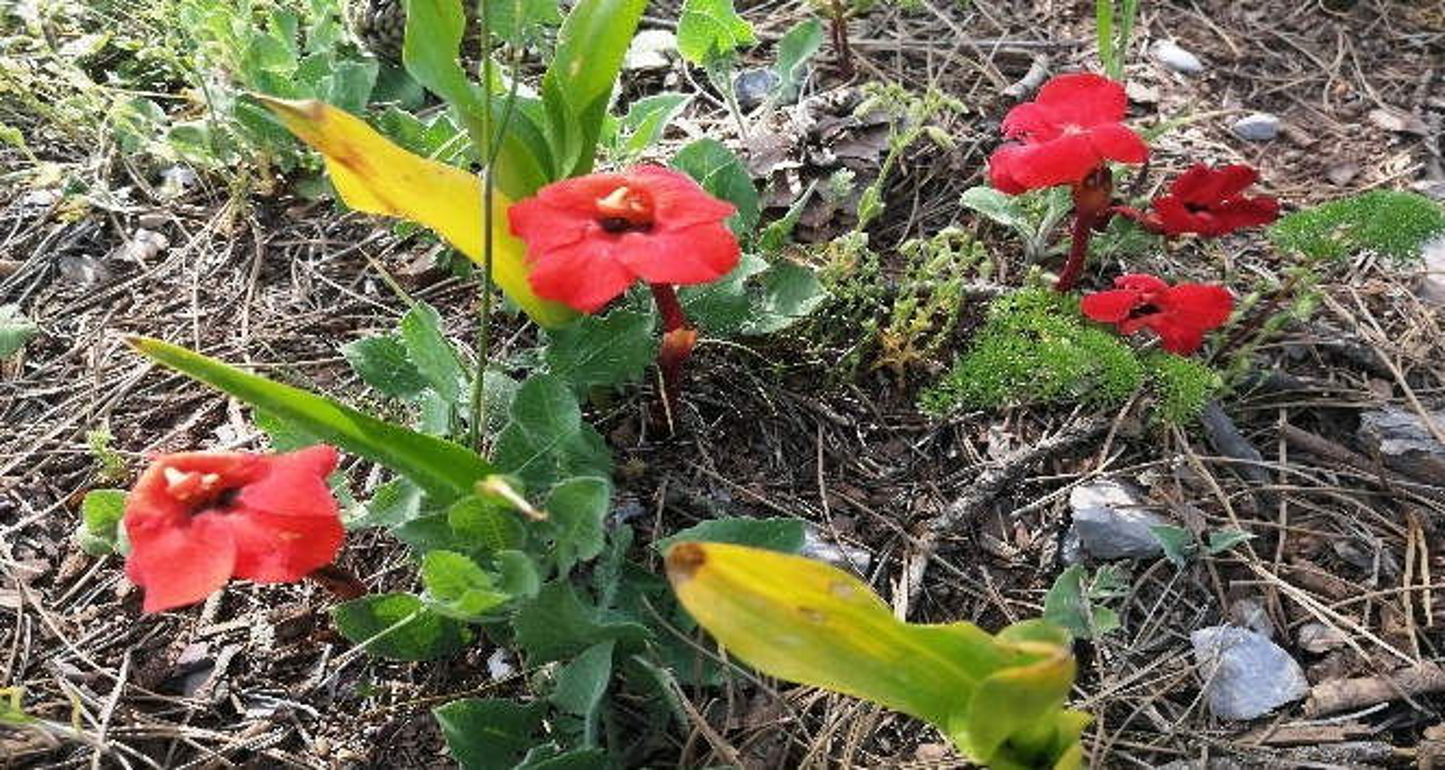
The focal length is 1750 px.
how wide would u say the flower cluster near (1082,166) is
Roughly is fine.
It measures about 7 cm.
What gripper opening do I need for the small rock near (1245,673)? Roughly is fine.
2 cm or so.
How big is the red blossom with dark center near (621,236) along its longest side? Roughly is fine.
Around 4 cm long.
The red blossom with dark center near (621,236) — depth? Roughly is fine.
Close to 37 cm.
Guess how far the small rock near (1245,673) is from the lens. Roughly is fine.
Roughly 38 cm.
